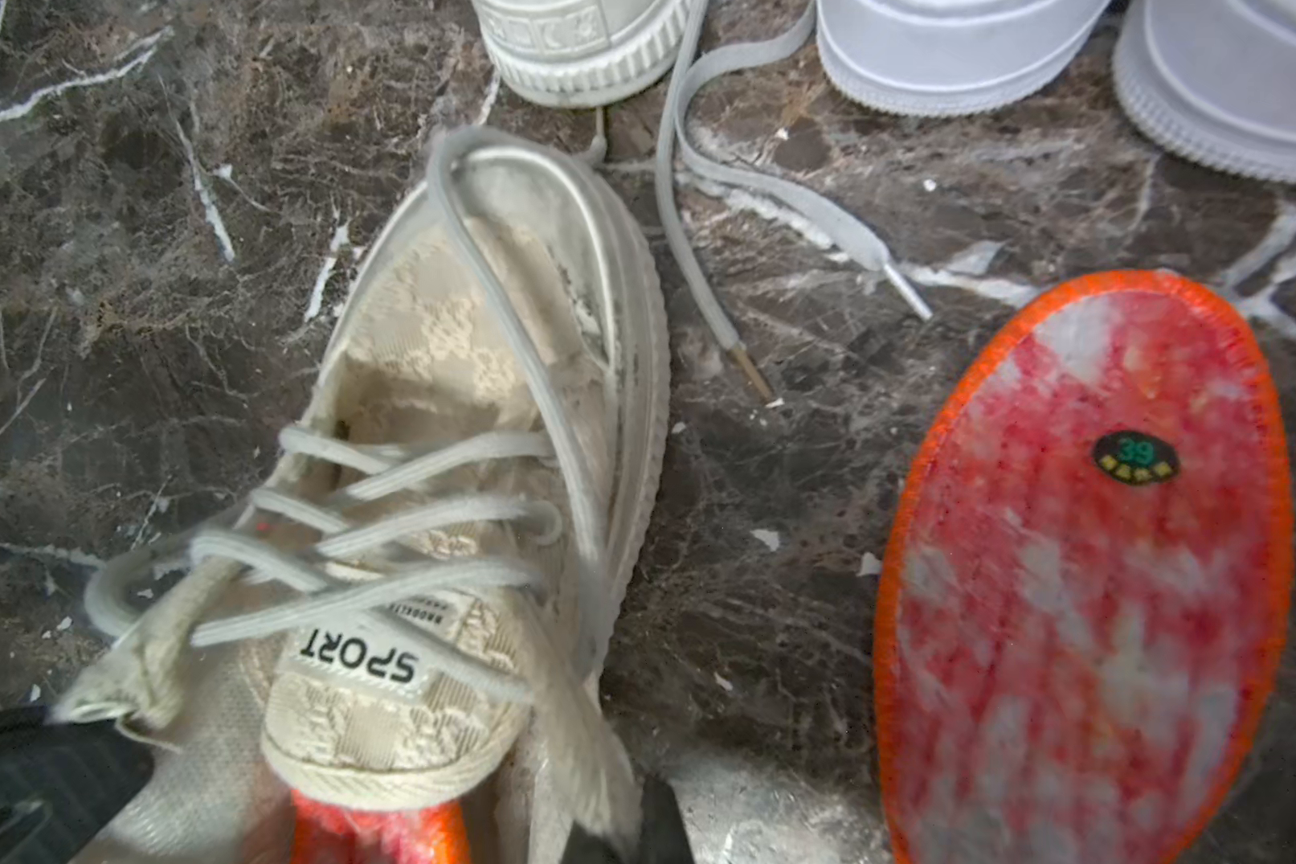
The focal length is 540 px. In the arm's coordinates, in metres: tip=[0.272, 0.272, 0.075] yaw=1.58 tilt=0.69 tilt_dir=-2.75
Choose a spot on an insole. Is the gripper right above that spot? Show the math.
Insole: pixel (1082, 607)
Going straight down, the gripper lands at: (691, 720)
Error right in the image ≈ 0.090 m
Error up in the image ≈ 0.031 m
Image right, in the arm's axes = (cos(yaw), sin(yaw)) = (cos(1.58), sin(1.58)) = (-0.009, 1.000)
Image up, in the arm's axes = (-sin(yaw), cos(yaw)) = (-1.000, -0.009)
Move = error right · image right + error up · image up = 0.090 · (-0.009, 1.000) + 0.031 · (-1.000, -0.009) = (-0.032, 0.090) m
Target = tip + move = (0.272, 0.272) + (-0.032, 0.090) = (0.240, 0.362) m
Distance to move = √((-0.032)² + 0.090²) = 0.096 m
Lined up (within 0.02 m)? 0.096 ≥ 0.02, so no
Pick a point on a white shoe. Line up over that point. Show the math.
White shoe: pixel (584, 51)
Going straight down, the gripper lands at: (691, 720)
Error right in the image ≈ -0.025 m
Error up in the image ≈ 0.186 m
Image right, in the arm's axes = (cos(yaw), sin(yaw)) = (cos(1.58), sin(1.58)) = (-0.009, 1.000)
Image up, in the arm's axes = (-sin(yaw), cos(yaw)) = (-1.000, -0.009)
Move = error right · image right + error up · image up = -0.025 · (-0.009, 1.000) + 0.186 · (-1.000, -0.009) = (-0.186, -0.027) m
Target = tip + move = (0.272, 0.272) + (-0.186, -0.027) = (0.086, 0.245) m
Distance to move = √((-0.186)² + (-0.027)²) = 0.188 m
Lined up before the move (within 0.02 m)? 0.188 ≥ 0.02, so no
